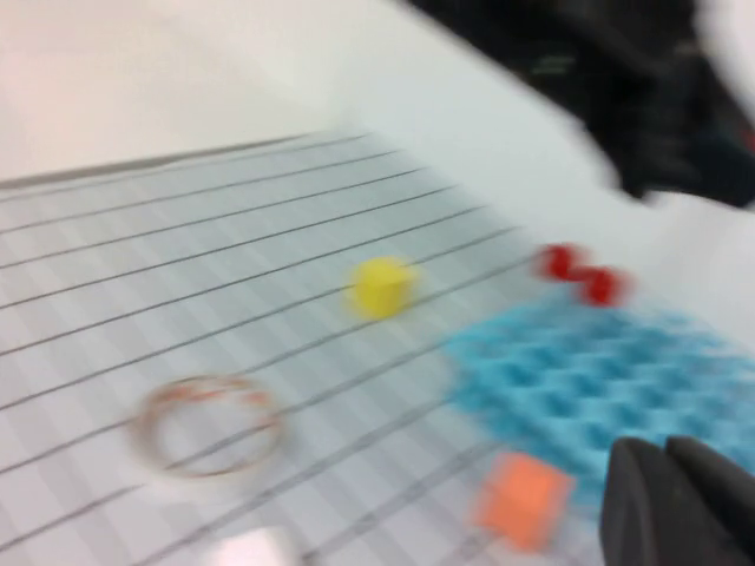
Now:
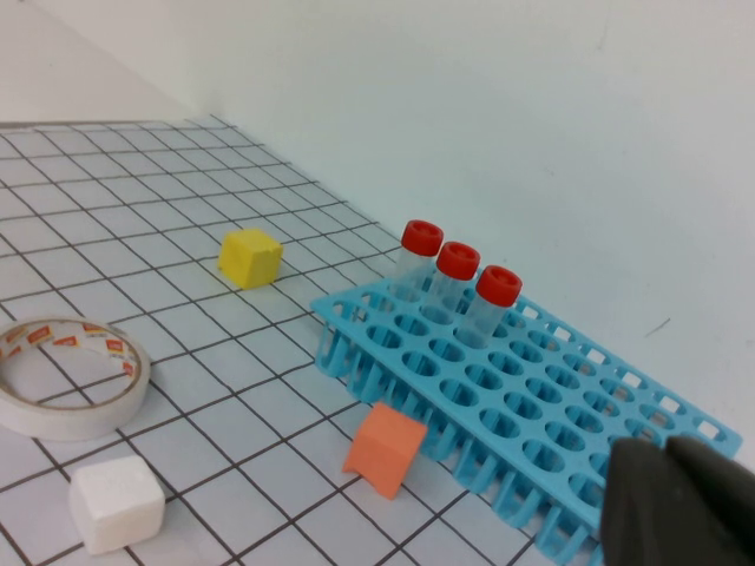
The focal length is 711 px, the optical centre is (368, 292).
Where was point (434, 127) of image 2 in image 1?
[577, 125]
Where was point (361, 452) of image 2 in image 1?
[499, 507]
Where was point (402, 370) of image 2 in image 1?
[539, 414]
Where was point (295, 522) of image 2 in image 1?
out of view
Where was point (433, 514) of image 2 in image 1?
out of view
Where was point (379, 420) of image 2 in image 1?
[516, 473]
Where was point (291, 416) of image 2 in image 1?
[431, 463]
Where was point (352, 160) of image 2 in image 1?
[490, 162]
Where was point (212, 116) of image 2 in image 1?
[350, 123]
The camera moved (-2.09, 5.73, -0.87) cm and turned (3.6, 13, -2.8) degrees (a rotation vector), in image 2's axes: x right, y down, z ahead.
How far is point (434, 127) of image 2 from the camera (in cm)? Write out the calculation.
Match in image 1: (577, 125)
Lens distortion: small
Corrected for the turn = (577, 125) rotated by (-3.6, -13, 2.8) degrees = (415, 183)
Disparity in y = 183 - 127 = 56 px
Pixels from centre = 183 - 292 = -109 px
Depth = (focal length × move down - pixels from centre × move ahead) / disparity = (711 × 5.73 - (-109) × (-0.87)) / 56 = (4074.03 - 94.83) / 56 = 3979.2 / 56 = 71.1 cm
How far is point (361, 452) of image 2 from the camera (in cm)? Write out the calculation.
Match in image 1: (499, 507)
Lens distortion: small
Corrected for the turn = (499, 507) rotated by (-3.6, -13, 2.8) degrees = (325, 556)
Disparity in y = 556 - 452 = 104 px
Pixels from centre = 556 - 292 = 264 px
Depth = (focal length × move down - pixels from centre × move ahead) / disparity = (711 × 5.73 - 264 × (-0.87)) / 104 = (4074.03 - (-229.68)) / 104 = 4303.71 / 104 = 41.4 cm
